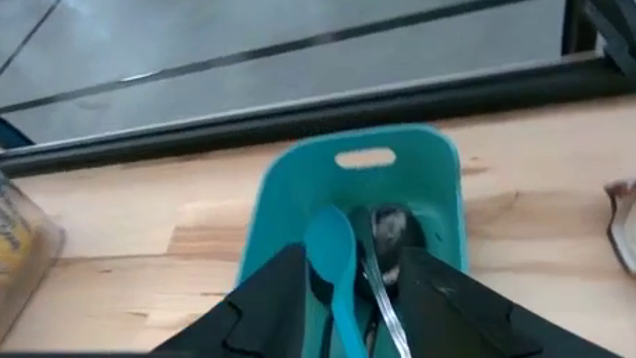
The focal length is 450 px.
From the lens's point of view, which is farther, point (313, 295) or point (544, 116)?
point (544, 116)

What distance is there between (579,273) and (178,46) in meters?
2.437

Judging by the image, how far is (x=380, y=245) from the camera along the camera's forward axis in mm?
245

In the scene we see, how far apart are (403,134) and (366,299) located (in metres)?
0.087

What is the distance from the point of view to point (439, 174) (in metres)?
0.243

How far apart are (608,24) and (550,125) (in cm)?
7.0

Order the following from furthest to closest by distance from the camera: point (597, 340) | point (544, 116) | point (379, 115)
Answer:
point (379, 115) → point (544, 116) → point (597, 340)

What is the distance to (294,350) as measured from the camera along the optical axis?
8.4 cm

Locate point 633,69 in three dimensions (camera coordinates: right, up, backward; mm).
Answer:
(180, 62, -259)

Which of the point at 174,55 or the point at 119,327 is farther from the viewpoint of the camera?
the point at 174,55

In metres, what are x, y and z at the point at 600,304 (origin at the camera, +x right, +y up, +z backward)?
(0.132, -0.059, -0.212)

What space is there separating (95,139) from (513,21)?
1.611 meters

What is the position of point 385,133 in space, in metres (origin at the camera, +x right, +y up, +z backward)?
(0.036, 0.024, -0.243)

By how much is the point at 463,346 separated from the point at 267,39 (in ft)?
7.137

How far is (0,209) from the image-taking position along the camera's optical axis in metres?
0.322

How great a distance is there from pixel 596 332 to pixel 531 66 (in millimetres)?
170

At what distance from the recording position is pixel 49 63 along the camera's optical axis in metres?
2.801

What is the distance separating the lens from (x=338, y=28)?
198.4 centimetres

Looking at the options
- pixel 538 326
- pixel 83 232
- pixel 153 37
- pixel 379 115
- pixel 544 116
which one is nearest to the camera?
pixel 538 326

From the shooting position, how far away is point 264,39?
213.2cm

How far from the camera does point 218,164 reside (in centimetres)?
36.4

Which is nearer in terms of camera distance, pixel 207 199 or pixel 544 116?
pixel 544 116

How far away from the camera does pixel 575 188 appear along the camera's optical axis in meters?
0.251
